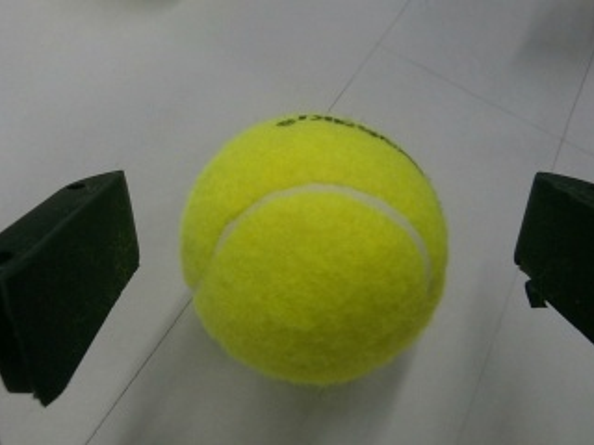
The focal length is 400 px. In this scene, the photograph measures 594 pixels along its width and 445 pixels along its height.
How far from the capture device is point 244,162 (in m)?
0.08

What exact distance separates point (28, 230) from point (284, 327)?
4.7cm

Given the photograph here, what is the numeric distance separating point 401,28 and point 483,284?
12.9 cm

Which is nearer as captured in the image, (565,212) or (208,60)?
(565,212)

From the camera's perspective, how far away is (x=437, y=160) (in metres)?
0.16

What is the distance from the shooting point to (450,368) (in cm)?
12.7

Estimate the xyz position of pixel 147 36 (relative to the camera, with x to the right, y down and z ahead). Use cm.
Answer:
(-6.4, -8.0, 17.3)

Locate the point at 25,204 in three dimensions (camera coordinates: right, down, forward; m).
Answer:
(-0.090, -0.006, 0.133)

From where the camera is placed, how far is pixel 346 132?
0.09 metres

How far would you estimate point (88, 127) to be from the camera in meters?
0.15

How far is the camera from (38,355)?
6.1 centimetres

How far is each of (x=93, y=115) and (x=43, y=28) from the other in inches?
2.05

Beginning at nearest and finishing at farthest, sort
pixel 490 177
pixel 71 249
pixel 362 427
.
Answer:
1. pixel 71 249
2. pixel 362 427
3. pixel 490 177

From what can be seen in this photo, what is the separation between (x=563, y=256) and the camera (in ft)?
0.26

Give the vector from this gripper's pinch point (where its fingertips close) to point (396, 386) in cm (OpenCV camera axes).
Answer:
(2.5, 5.5, 1.5)

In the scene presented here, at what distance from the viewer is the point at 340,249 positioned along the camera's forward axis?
73 millimetres

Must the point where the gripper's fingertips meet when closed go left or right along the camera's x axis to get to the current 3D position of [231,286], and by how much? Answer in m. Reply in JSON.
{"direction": "left", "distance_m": 0.018}

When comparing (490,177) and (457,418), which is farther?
(490,177)

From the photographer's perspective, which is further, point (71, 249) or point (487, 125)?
point (487, 125)

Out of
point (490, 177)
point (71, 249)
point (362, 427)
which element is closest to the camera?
point (71, 249)

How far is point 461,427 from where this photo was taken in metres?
0.12

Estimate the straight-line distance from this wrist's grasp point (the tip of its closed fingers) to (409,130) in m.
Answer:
0.08

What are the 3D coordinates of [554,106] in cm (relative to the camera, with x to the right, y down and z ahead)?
(11.9, -5.4, 18.4)

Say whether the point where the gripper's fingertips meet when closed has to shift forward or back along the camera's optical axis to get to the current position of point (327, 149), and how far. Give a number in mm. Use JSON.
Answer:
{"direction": "back", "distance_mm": 27}

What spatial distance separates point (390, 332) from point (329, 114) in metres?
0.11

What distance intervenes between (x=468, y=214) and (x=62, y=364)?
13.8 cm

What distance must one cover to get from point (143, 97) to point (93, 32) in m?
0.04
